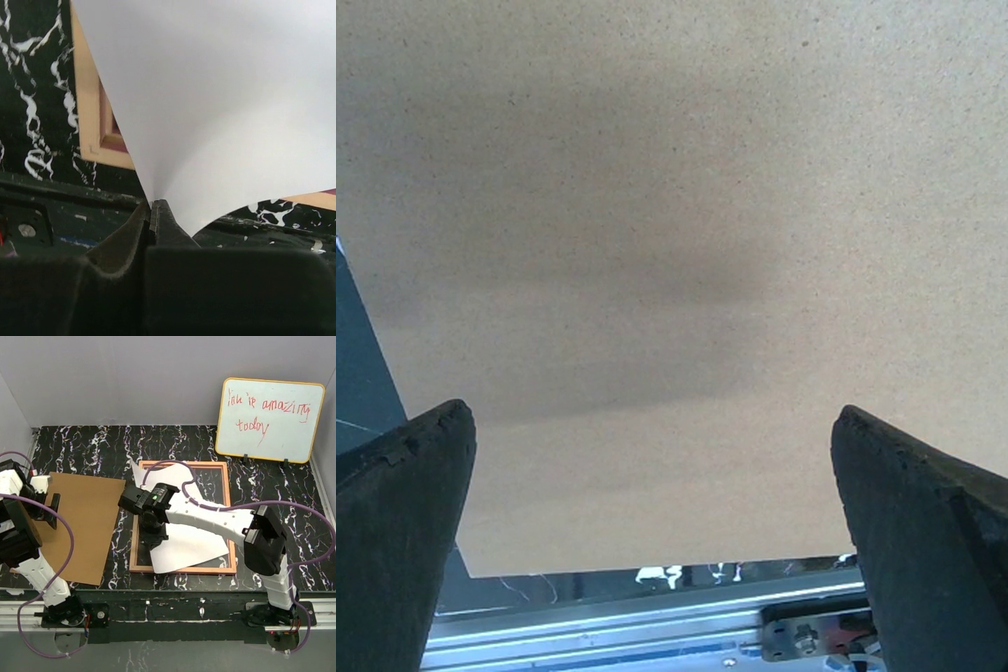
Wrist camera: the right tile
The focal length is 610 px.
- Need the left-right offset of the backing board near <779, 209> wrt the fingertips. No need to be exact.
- The side offset from the fingertips to the backing board near <779, 209> works out to 33 mm right.
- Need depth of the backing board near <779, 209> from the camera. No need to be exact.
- The backing board near <779, 209> has a depth from the camera of 156 mm.
